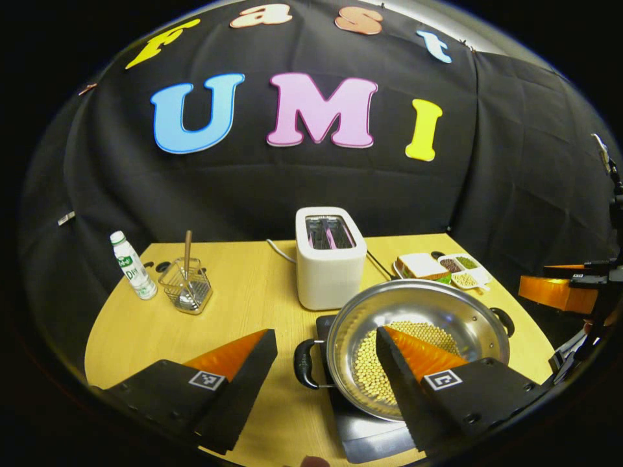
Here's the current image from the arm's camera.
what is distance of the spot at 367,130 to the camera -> 651 millimeters
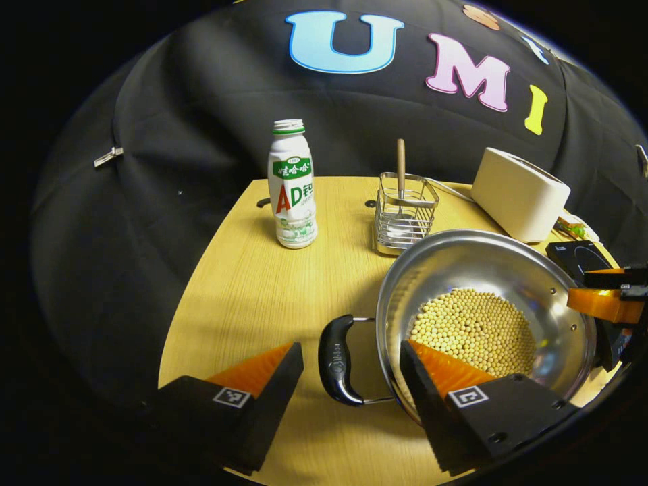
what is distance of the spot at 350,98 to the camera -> 472 millimeters
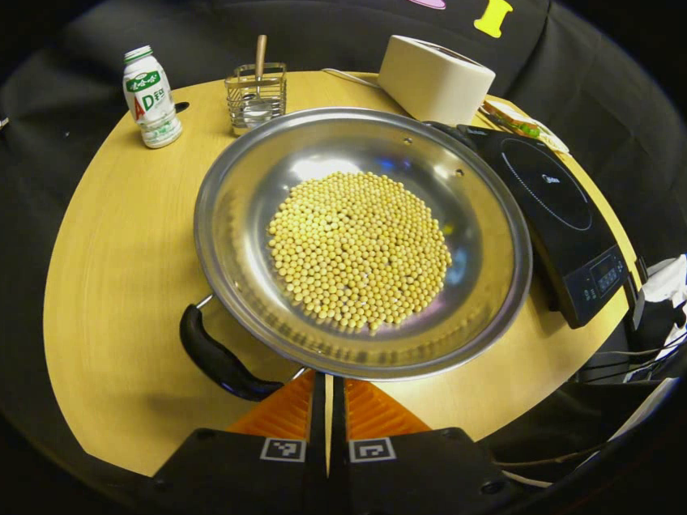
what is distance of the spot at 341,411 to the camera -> 96 millimeters
